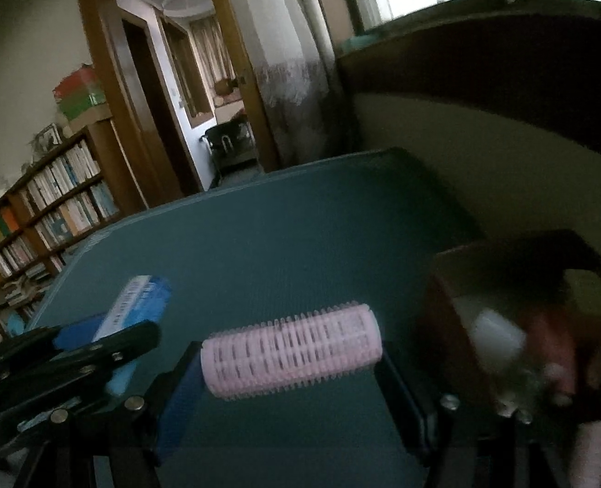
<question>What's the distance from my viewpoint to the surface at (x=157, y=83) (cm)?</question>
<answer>197.6 cm</answer>
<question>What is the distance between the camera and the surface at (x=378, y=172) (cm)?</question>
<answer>46.8 cm</answer>
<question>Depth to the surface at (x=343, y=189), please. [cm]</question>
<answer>44.0 cm</answer>
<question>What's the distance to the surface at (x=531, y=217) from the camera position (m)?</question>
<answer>0.230 m</answer>
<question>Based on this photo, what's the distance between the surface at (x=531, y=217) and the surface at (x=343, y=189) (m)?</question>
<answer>0.282 m</answer>
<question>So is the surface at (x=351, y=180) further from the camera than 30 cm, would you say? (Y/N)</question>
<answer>Y</answer>
